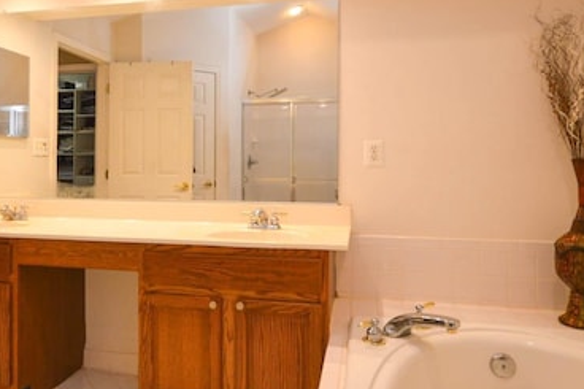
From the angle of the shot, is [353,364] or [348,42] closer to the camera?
[353,364]

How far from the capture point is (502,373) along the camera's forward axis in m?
1.61

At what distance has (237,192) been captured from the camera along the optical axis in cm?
223

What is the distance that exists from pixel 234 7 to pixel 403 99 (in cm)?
87

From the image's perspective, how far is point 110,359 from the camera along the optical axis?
2344mm

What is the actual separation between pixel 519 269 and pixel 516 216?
0.67ft

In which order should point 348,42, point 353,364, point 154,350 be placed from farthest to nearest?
point 348,42, point 154,350, point 353,364

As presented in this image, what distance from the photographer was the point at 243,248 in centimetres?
171

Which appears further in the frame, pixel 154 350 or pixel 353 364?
pixel 154 350

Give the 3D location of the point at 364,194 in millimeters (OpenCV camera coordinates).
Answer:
(297, -6, 2140)

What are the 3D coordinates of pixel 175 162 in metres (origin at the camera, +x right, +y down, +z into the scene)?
(-0.57, -0.16, 2.28)

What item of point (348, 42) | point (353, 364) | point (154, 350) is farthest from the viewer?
point (348, 42)

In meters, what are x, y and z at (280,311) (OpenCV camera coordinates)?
(-0.05, 0.40, 1.72)

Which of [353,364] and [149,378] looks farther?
[149,378]

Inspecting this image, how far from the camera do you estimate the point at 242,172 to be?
223 centimetres

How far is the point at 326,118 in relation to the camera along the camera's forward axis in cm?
216

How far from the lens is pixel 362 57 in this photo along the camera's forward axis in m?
2.10

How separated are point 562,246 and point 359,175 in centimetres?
75

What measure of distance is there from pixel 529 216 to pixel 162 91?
5.49 feet

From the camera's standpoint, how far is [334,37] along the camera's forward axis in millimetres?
2125

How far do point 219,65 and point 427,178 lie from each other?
3.47 ft

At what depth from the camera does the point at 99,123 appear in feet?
7.60

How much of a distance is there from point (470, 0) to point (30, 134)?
2175 mm
